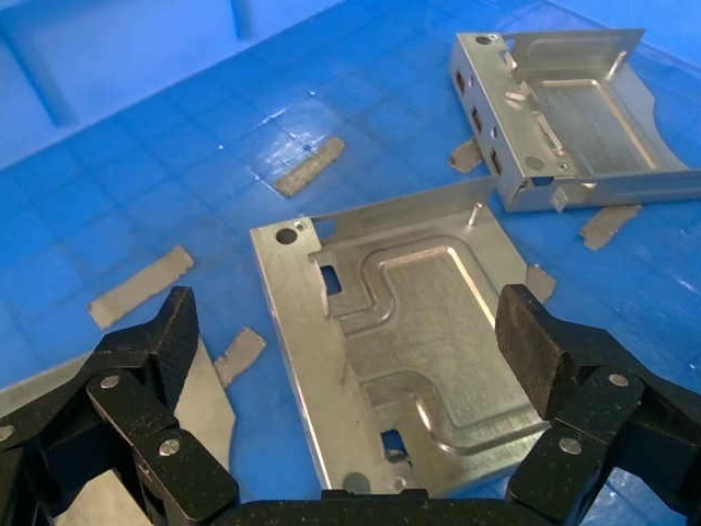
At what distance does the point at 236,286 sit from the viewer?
0.184 meters

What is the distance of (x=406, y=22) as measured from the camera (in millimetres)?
291

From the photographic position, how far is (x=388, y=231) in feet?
0.655

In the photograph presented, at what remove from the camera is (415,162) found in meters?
0.228

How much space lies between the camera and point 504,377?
0.173 m

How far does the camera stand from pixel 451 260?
0.197 metres

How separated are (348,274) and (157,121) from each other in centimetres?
12.9

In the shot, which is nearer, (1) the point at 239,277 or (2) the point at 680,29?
(1) the point at 239,277

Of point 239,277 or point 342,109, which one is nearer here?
point 239,277

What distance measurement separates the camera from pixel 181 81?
0.816 ft

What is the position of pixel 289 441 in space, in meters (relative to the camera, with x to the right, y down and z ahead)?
(-0.020, 0.059, 0.156)

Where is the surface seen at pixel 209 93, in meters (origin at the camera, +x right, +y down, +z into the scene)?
(-0.074, -0.089, 0.245)

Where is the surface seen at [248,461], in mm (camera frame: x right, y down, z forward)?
(-34, 65, 152)

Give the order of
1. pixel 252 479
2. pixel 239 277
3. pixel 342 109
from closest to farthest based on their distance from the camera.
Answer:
pixel 252 479 → pixel 239 277 → pixel 342 109

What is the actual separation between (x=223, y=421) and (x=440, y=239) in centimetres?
11.1

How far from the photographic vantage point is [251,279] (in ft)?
0.610

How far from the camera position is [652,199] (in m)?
0.224

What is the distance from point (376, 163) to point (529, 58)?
0.358 ft

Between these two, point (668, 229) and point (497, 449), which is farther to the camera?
point (668, 229)

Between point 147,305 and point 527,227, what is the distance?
0.161m

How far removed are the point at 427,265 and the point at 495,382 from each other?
0.168ft

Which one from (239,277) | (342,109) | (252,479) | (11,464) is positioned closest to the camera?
(11,464)

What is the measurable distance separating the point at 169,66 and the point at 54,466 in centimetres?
21.1
